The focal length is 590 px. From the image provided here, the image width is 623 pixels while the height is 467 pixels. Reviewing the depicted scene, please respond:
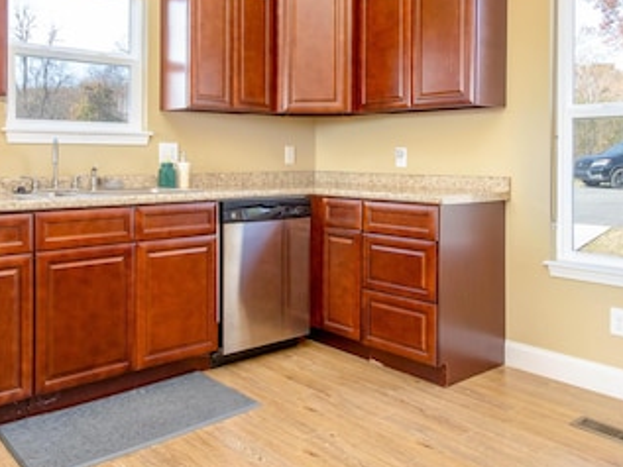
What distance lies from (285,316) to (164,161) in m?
1.17

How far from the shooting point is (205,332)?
3132mm

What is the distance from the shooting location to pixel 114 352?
278 cm

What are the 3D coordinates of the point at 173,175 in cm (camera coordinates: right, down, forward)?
(-82, -35, 344)

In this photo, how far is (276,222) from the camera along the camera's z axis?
338cm

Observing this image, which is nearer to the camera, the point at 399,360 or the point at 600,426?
the point at 600,426

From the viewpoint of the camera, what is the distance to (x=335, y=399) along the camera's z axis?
2.92 m

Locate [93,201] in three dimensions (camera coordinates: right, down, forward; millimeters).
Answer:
(-1001, -150, 2615)

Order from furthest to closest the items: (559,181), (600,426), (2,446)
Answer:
(559,181), (600,426), (2,446)

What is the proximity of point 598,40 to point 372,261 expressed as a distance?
1.61 m

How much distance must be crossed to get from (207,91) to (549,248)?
205 centimetres

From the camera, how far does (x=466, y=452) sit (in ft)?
8.08

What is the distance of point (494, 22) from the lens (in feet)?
10.6

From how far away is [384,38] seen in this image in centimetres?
348

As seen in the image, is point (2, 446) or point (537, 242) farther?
point (537, 242)

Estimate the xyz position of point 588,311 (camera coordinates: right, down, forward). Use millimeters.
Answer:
(1358, 368, 3162)

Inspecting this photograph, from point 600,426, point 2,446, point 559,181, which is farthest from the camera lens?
point 559,181

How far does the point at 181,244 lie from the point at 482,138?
1804mm

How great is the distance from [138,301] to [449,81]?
2.00 meters

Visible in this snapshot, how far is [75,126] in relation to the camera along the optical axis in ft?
10.2

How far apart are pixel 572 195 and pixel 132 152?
2.40m

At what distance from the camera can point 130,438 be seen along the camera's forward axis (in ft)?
7.95
